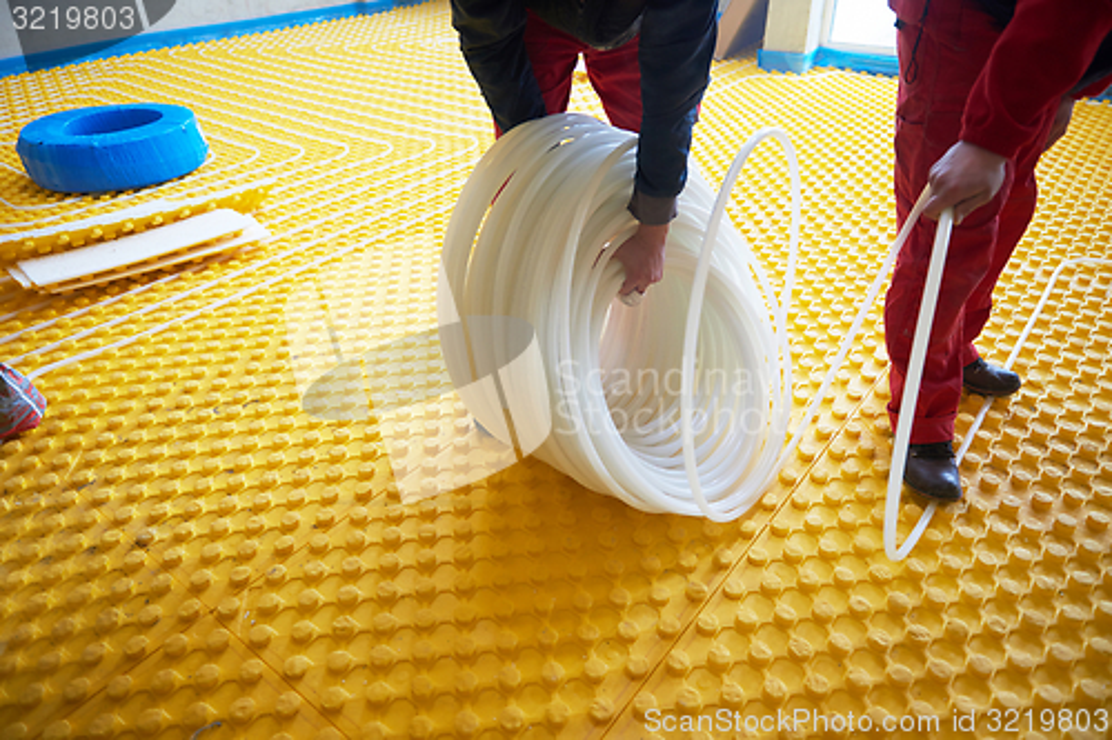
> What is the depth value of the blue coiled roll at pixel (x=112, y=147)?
261.2 cm.
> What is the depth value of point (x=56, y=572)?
134.7 cm.
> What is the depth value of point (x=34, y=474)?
153.7 cm.
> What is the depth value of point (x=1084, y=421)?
152.4 cm.
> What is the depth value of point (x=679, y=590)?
128.7 cm.
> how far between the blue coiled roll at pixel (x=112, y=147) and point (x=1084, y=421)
282.0 cm.
